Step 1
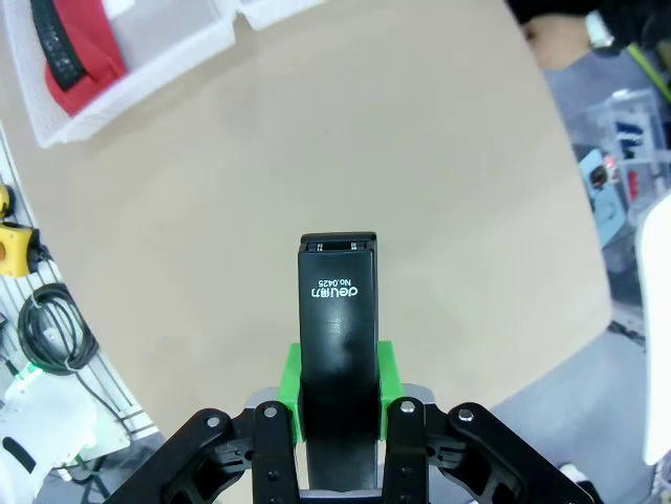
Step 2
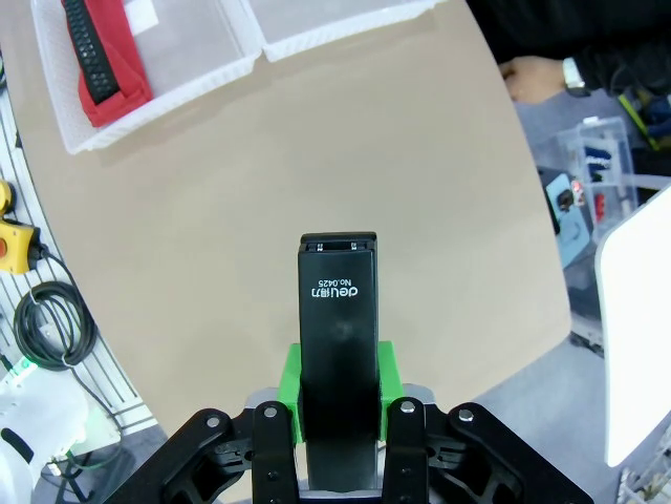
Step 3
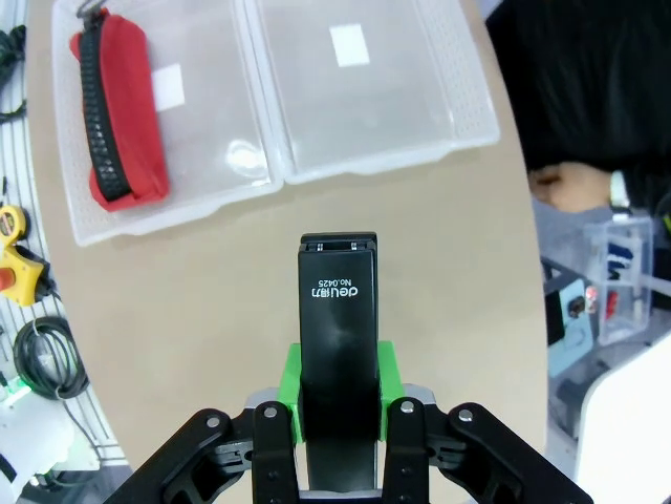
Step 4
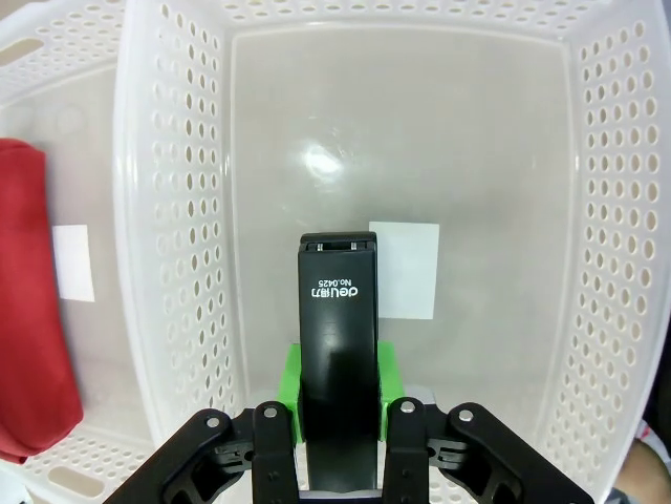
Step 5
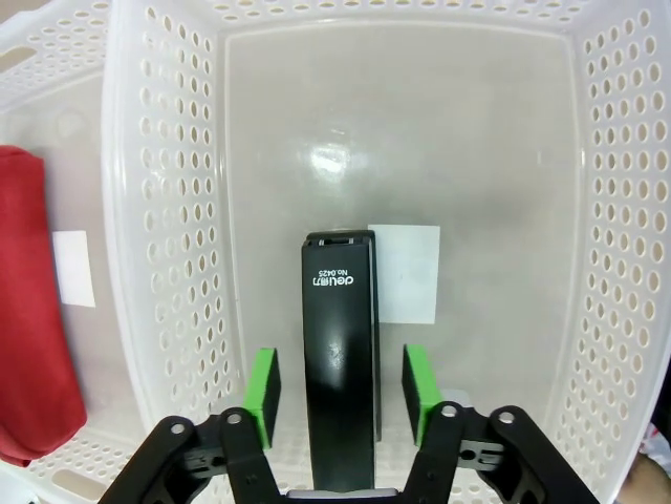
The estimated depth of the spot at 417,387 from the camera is 4.5 in.
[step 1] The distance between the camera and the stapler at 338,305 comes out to 4.9 in.
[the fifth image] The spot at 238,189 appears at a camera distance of 7.5 in.
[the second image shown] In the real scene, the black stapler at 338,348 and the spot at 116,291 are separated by 14.9 in, point to point.
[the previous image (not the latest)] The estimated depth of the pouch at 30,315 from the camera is 7.4 in.
